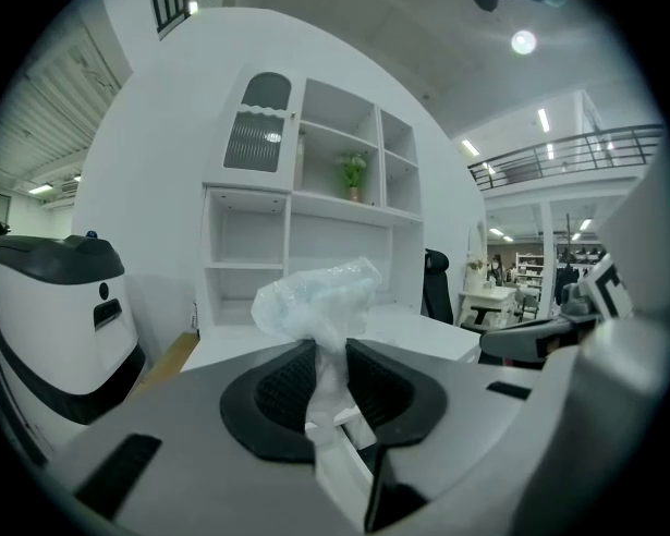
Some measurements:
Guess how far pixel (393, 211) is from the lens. 696 mm
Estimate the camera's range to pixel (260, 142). 441 mm
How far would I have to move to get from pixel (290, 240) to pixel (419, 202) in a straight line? 699 mm
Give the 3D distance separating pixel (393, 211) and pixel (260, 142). 599 mm
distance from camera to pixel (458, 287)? 1441 mm
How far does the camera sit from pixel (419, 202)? 784 mm
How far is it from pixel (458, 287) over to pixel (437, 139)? 1504 mm
